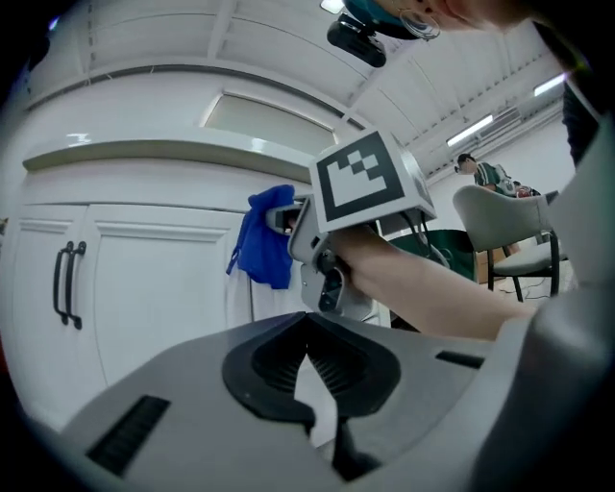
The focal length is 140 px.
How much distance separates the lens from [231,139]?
211 mm

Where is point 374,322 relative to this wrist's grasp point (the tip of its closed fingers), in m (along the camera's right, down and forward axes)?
(0.153, 0.132, 0.183)

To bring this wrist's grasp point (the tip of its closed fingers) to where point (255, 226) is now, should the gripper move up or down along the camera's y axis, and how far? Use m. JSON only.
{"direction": "up", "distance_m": 0.075}

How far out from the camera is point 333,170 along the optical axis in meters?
0.105

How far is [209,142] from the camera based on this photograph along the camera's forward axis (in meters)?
0.188

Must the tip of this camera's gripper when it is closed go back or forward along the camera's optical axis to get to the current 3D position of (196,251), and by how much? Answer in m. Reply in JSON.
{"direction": "forward", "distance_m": 0.070}

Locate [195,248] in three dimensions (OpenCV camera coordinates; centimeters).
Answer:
(-15.7, 0.8, 18.0)

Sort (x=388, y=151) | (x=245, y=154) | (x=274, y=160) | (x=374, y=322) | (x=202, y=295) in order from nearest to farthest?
(x=388, y=151)
(x=202, y=295)
(x=245, y=154)
(x=274, y=160)
(x=374, y=322)

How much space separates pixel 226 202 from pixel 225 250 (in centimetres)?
8.2

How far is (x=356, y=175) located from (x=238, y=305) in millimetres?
208

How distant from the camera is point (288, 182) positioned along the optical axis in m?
0.292

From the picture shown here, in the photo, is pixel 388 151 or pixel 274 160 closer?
pixel 388 151

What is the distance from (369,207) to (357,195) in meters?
0.012

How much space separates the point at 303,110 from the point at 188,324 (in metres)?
2.306

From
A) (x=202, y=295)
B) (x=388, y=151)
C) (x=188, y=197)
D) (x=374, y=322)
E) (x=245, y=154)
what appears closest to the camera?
(x=388, y=151)

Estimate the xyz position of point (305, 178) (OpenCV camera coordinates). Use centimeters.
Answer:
(0.1, -13.5, 28.9)

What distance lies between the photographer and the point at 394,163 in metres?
0.082

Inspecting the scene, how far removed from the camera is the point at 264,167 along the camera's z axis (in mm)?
245

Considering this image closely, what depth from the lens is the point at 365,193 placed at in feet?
0.307

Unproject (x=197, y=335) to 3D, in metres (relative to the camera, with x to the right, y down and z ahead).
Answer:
(-0.143, 0.124, 0.147)

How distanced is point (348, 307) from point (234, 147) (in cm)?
29.2

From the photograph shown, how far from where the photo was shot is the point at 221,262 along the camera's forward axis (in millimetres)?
191

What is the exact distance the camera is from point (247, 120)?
113.6cm

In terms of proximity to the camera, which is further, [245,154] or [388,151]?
[245,154]

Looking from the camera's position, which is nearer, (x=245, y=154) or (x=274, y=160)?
(x=245, y=154)

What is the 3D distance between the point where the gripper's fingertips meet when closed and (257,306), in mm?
122

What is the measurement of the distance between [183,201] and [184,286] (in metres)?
0.130
